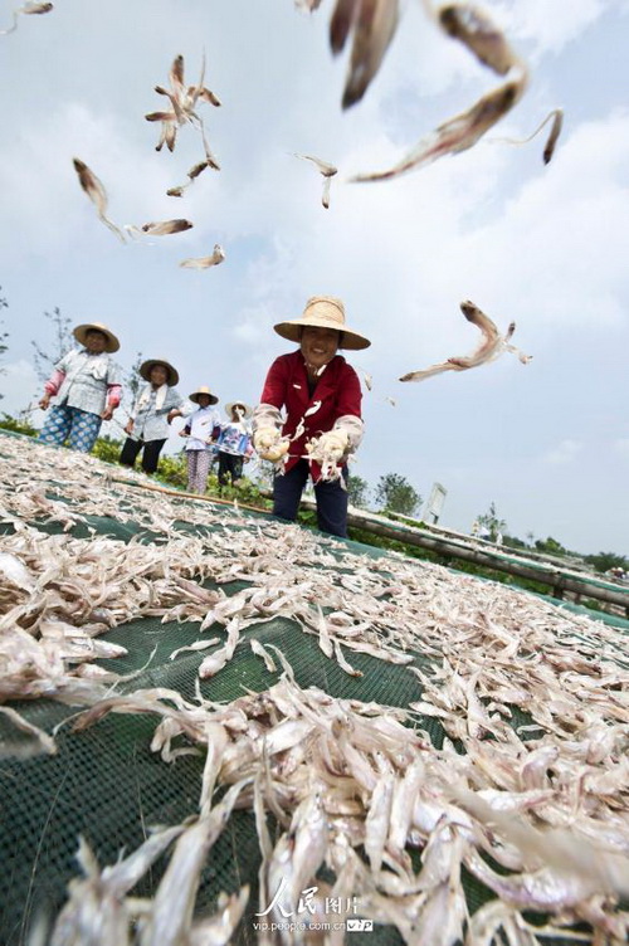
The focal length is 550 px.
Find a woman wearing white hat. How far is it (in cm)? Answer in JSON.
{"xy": [313, 414], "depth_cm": 256.4}
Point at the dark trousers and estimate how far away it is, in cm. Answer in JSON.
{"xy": [322, 496], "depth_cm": 267.8}
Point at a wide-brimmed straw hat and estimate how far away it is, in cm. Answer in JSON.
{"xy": [322, 320], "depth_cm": 239.1}
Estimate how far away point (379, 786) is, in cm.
78.4
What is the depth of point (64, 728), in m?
0.785
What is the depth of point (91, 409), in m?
3.468
